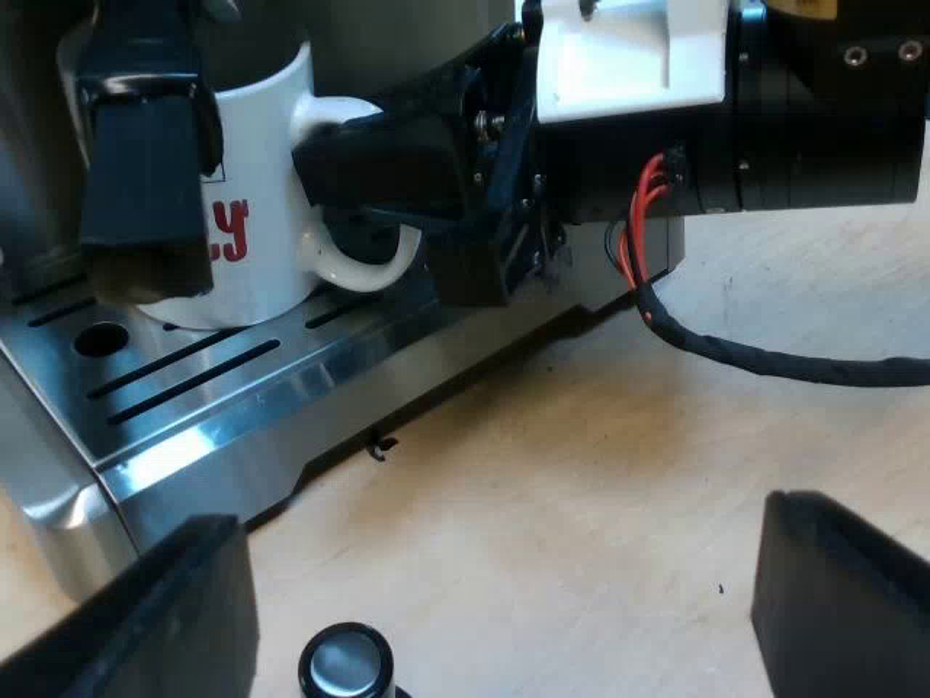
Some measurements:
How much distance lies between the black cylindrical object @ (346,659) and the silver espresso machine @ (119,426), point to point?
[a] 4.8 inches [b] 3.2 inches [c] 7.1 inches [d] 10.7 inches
a

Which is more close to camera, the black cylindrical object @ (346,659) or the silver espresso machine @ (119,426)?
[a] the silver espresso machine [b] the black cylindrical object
b

